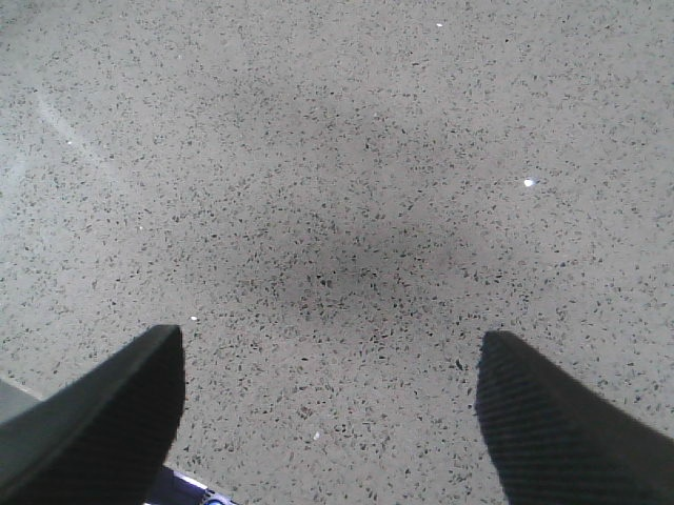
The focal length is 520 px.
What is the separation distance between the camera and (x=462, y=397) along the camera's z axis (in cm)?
26.9

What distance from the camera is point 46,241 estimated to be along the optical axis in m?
0.317

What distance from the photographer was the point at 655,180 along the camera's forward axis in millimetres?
308

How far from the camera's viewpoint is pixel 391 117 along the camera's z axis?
1.096ft

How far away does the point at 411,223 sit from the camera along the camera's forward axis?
307mm

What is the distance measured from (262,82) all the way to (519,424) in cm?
30.0

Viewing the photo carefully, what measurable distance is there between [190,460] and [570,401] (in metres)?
0.229

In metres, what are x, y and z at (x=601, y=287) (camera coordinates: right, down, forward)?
(0.147, 0.026, 0.286)

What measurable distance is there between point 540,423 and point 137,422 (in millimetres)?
70

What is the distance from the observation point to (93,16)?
1.237 feet

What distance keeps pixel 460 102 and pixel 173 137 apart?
0.614 feet

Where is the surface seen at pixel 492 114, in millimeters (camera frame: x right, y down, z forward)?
(101, -80, 330)

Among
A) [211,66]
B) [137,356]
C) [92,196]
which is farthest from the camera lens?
[211,66]

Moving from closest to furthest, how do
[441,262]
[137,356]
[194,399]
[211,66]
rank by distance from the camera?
[137,356]
[194,399]
[441,262]
[211,66]

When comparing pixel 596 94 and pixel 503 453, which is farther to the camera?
pixel 596 94

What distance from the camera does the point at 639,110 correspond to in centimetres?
32.5

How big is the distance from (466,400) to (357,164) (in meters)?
0.150

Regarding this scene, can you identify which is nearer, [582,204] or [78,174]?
[582,204]

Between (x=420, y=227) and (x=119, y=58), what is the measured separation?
24.0 centimetres

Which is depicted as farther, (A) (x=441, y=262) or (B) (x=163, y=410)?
(A) (x=441, y=262)

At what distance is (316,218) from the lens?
0.311 metres

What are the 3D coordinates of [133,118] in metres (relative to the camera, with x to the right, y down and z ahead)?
(-0.132, -0.081, 0.345)

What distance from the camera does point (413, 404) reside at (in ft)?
0.883
